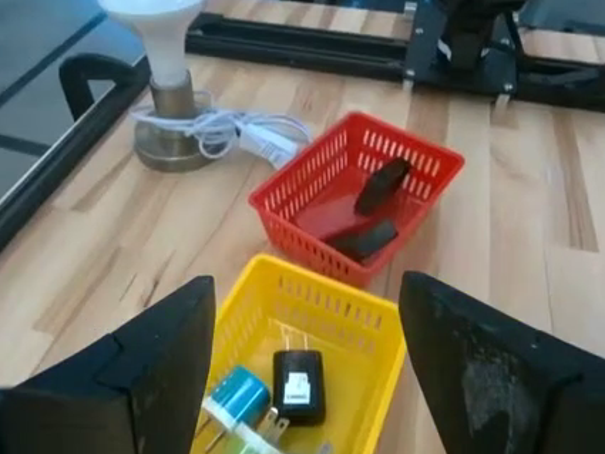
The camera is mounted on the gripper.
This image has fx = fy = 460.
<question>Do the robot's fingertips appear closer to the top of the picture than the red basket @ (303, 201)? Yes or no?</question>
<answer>no</answer>
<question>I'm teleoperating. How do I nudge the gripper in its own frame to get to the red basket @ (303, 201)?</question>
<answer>1.8 cm right, then 7.5 cm down, then 29.8 cm forward</answer>
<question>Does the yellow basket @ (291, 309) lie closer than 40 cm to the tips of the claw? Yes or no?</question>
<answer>yes</answer>
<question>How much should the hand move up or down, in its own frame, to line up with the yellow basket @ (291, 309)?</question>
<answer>12.1 cm down</answer>
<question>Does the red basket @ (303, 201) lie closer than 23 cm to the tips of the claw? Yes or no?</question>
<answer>no</answer>
